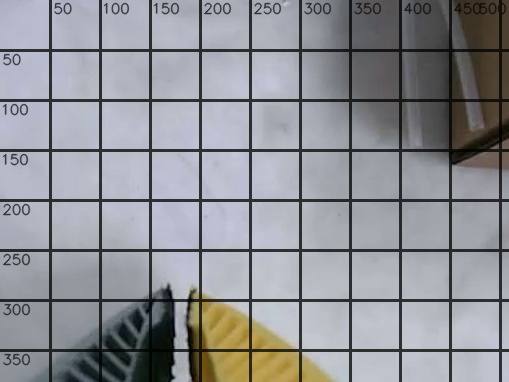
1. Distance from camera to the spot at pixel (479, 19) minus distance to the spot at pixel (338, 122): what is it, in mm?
-24 millimeters.
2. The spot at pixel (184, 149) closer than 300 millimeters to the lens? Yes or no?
Yes.
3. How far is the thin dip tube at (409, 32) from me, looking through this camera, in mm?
163 millimeters.
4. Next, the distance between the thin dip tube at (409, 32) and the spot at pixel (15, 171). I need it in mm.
115 millimeters.
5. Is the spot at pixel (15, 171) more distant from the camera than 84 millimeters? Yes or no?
Yes.
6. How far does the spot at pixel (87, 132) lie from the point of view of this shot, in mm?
163 millimeters.
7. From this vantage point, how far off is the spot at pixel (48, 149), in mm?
161 millimeters.
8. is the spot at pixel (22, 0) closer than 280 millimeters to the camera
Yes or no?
Yes.
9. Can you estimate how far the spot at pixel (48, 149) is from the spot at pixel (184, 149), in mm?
38 millimeters.
